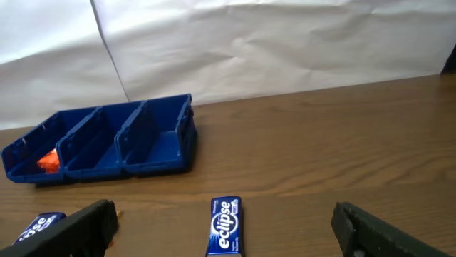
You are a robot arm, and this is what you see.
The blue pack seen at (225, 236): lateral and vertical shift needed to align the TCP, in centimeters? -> 0.3 cm to the left, 14.0 cm down
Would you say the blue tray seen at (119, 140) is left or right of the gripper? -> left
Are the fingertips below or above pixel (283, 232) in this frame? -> above
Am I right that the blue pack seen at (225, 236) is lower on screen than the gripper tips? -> yes
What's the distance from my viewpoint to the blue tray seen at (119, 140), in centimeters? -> 36.2 cm
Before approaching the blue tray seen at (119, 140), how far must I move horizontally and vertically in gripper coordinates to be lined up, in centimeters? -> 17.1 cm to the left, 11.1 cm down
